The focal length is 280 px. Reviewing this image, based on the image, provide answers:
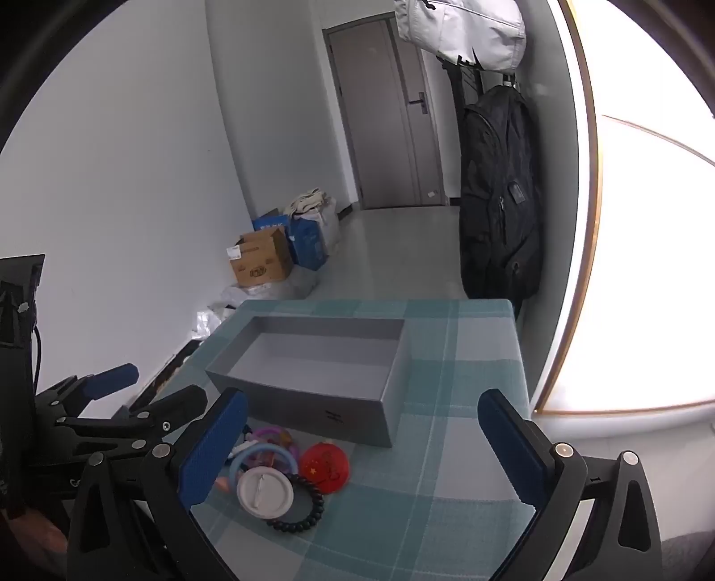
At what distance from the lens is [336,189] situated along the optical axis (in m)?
2.33

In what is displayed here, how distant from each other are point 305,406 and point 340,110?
8.820ft

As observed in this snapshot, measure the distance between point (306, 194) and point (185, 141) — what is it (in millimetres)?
825

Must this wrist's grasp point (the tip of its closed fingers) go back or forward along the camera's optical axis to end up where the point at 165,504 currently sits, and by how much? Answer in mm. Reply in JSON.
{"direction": "back", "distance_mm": 90}

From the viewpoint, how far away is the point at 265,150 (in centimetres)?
143.2

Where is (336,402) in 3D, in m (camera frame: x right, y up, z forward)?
(-0.020, -0.065, 0.187)

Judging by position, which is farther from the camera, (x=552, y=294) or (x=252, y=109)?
(x=252, y=109)

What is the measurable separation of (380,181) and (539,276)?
230.0 centimetres

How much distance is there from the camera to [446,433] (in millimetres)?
207

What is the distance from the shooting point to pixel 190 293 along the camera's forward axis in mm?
1066

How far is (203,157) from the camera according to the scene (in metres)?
1.01

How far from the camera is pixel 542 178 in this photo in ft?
1.21

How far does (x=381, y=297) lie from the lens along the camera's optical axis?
1225 mm

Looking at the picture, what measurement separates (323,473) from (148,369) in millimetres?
1099

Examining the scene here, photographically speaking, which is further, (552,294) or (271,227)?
(271,227)

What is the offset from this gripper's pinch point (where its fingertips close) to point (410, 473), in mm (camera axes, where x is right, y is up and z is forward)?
(34, -89, 53)

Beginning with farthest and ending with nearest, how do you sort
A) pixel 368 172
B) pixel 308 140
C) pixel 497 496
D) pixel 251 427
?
pixel 368 172, pixel 308 140, pixel 251 427, pixel 497 496

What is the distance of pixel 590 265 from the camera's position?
0.28m

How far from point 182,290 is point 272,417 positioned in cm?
108.0

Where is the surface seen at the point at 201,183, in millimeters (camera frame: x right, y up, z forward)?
(-770, 601, 1033)

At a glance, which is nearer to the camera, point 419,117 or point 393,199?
point 419,117

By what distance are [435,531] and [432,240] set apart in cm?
171.9

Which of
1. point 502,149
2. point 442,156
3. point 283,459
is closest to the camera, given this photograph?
point 283,459

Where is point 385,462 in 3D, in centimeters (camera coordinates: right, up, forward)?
(1.7, -12.2, 19.6)

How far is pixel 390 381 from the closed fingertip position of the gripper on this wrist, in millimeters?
71

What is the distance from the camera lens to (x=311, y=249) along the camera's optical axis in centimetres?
150.8

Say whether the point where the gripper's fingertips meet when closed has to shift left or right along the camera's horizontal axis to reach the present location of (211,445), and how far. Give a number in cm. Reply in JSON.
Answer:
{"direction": "left", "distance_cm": 5.0}
